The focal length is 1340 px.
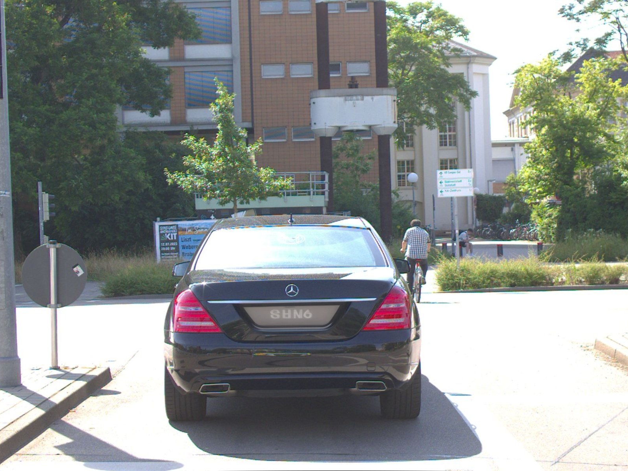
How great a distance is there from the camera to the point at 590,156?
76.3m

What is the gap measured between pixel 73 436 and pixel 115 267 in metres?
38.7

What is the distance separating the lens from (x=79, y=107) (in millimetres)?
52461

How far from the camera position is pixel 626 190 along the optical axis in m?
67.9

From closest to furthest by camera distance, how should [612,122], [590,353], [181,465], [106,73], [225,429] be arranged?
[181,465] < [225,429] < [590,353] < [106,73] < [612,122]

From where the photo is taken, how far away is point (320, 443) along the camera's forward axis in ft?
29.6

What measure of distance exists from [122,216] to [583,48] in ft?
83.0

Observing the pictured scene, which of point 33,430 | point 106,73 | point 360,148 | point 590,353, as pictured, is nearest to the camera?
point 33,430

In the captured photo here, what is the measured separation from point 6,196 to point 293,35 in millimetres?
31184

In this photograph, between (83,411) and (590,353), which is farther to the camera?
(590,353)

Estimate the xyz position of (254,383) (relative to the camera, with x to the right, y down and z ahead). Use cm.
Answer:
(-38, 94, 863)

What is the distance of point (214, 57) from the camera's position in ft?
252

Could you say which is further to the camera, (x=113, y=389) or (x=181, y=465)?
(x=113, y=389)

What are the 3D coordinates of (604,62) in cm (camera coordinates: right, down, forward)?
(1520, -902, 7023)

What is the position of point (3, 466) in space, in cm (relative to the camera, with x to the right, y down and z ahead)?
(-186, 137, 809)

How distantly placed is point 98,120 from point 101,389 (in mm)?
39125

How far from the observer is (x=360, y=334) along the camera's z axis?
28.5 ft

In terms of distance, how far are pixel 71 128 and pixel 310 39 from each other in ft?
95.2

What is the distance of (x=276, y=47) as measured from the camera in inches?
3016

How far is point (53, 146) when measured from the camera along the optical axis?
54.2 metres

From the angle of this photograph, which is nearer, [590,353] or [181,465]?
[181,465]

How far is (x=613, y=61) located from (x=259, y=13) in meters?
20.1

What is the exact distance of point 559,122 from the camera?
7327cm
